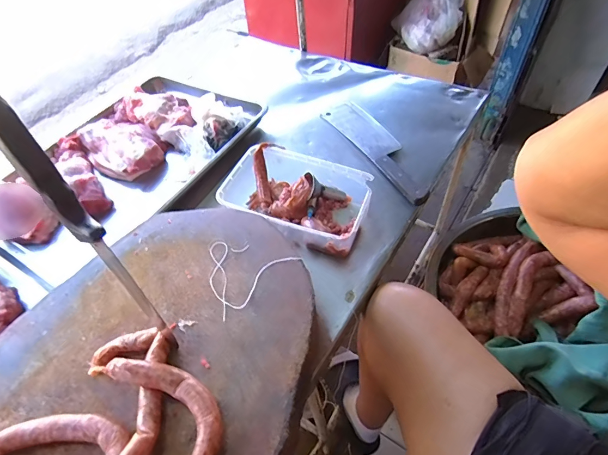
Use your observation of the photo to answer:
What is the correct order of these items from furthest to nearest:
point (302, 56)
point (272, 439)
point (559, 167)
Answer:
point (302, 56), point (272, 439), point (559, 167)

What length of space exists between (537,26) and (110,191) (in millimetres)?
1463

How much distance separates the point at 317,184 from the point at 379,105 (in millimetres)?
344

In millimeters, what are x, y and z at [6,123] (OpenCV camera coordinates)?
(-220, -77, 273)

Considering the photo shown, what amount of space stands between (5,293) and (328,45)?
1.58m

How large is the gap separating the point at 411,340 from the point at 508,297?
10.86 inches

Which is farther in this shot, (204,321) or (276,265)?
(276,265)

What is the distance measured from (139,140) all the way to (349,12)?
113.2 centimetres

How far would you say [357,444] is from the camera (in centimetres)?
87.2

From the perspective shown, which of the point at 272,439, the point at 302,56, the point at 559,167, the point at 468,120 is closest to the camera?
the point at 559,167

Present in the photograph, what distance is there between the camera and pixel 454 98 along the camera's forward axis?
884 millimetres

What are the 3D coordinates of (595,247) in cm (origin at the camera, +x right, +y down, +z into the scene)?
(19.5, 1.3, 24.6)

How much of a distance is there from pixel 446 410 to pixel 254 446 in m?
0.26

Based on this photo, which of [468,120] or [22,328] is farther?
[468,120]

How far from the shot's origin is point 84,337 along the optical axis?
1.542 feet

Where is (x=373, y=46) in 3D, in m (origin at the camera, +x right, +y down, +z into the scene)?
(0.340, -0.887, 1.807)

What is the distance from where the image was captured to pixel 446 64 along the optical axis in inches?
63.51

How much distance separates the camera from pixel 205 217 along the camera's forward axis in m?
0.59

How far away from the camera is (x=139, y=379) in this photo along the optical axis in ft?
1.31

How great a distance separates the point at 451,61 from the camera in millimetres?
1592

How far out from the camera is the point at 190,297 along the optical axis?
1.623ft

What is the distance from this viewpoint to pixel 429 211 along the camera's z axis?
3.958ft

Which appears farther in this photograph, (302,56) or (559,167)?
(302,56)
